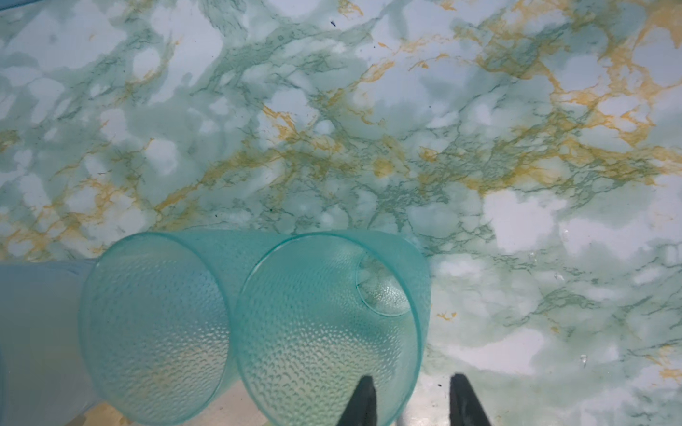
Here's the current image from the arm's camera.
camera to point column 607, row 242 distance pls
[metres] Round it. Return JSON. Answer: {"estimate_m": 0.18}
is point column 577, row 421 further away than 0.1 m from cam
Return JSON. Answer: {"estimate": true}
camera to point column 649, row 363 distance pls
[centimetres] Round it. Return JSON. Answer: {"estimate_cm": 17}
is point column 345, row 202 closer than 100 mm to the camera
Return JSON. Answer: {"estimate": false}
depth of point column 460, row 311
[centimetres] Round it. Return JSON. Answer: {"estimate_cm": 22}
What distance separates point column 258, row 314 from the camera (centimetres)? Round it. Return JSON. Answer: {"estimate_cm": 15}
